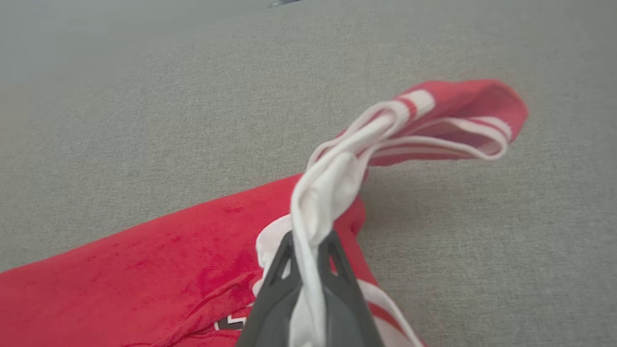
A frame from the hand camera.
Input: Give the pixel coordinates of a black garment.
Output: I don't see a black garment.
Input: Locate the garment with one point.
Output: (95, 311)
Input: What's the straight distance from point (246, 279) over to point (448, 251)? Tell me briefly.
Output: Close to 4 inches.
